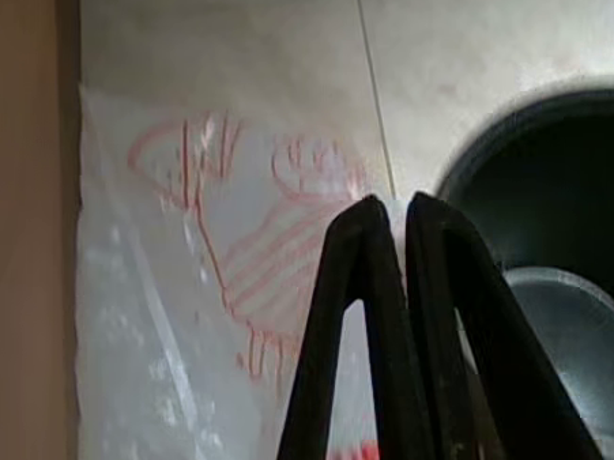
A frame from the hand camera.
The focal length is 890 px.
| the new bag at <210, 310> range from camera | 27.5 inches |
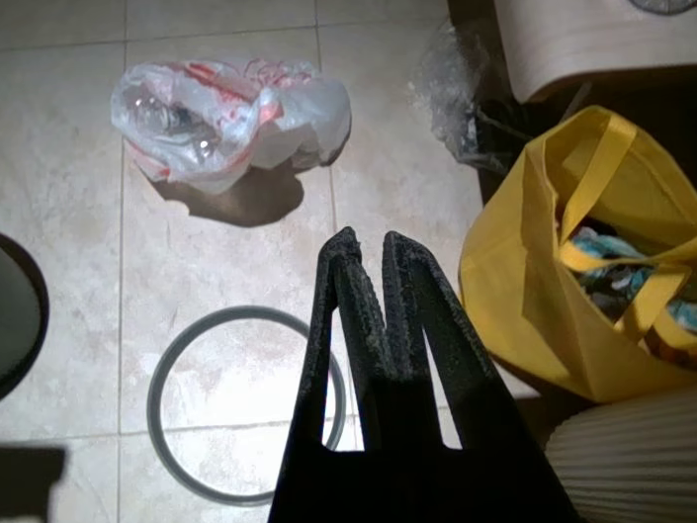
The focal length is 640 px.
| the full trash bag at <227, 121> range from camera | 28.6 inches |
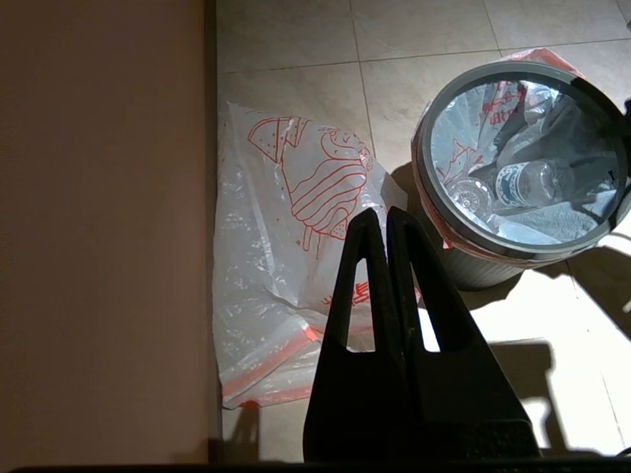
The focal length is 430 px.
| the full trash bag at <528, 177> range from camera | 20.6 inches |
